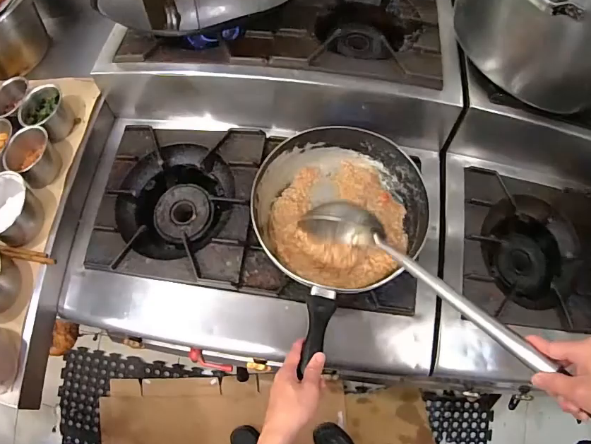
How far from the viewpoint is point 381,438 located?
124.4 cm

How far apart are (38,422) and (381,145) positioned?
1.396m

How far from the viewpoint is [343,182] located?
2.525 ft

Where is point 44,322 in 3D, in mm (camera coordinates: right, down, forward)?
(-441, 170, 663)

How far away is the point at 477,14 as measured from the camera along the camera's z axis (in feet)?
2.078

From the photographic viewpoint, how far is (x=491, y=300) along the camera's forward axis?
70.9 cm

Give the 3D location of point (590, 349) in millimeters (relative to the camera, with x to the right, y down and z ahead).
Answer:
(284, 116, 337)

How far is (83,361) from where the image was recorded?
130.3cm

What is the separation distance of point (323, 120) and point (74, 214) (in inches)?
21.19

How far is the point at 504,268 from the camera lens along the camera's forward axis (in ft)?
2.479

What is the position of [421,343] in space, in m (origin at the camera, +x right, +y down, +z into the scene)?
(0.215, 0.203, 0.702)

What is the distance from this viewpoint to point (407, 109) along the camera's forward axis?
850mm

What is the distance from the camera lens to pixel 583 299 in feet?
2.400

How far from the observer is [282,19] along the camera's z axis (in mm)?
791
